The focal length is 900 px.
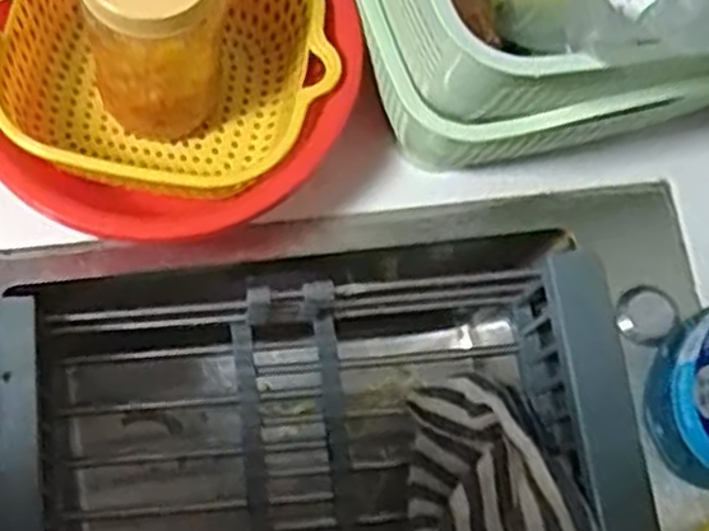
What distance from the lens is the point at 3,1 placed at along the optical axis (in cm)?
49.8

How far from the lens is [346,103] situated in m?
0.514

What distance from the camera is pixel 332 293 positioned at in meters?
0.574

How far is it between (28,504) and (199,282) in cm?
17.3

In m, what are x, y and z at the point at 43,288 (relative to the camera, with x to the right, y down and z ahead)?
(-0.191, 0.013, 0.531)

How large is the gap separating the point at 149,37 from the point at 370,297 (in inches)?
9.23

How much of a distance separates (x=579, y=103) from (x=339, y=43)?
0.434 ft

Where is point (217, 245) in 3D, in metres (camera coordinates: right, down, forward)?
(-0.085, -0.013, 0.548)

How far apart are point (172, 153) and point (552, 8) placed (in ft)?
0.760

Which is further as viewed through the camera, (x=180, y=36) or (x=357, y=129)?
(x=357, y=129)

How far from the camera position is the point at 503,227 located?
0.589 meters

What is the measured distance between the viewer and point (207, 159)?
1.846ft

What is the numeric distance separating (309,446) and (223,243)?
0.152m

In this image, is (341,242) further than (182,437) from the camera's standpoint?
No

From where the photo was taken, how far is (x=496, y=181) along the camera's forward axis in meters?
0.596

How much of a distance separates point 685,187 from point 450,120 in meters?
0.210

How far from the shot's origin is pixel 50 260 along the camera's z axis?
534 mm

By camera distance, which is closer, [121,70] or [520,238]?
[121,70]

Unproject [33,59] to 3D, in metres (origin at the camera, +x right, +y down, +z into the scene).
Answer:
(-0.198, -0.129, 0.540)

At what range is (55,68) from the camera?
0.563 m

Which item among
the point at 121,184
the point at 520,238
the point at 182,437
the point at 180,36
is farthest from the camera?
the point at 182,437

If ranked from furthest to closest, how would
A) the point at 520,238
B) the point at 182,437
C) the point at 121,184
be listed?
1. the point at 182,437
2. the point at 520,238
3. the point at 121,184

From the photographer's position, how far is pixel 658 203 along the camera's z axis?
605 mm
